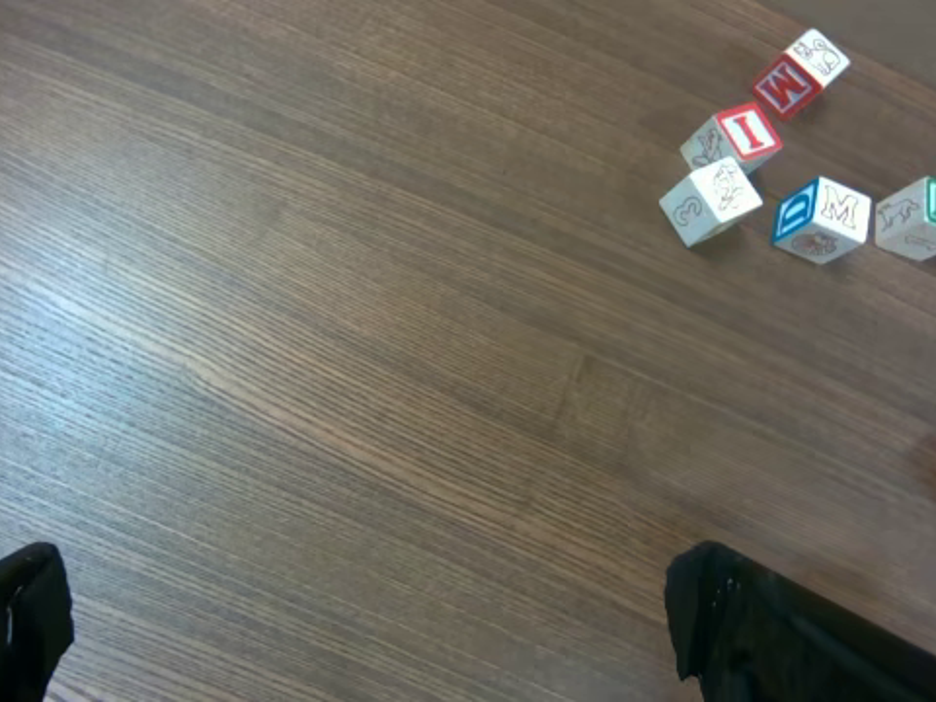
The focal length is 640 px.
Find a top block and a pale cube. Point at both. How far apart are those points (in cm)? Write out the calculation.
Top block: at (814, 61), depth ≈ 35.4 cm
Pale cube: at (710, 201), depth ≈ 31.5 cm
Offset across the image ≈ 12.0 cm
Depth offset = 35.4 - 31.5 = 3.9 cm
Straight-line distance = √(offset across the image² + depth offset²) = √(12.0² + 3.9²) = 12.6 cm
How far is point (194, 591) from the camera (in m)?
0.25
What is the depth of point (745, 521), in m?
0.30
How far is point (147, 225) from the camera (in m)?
0.30
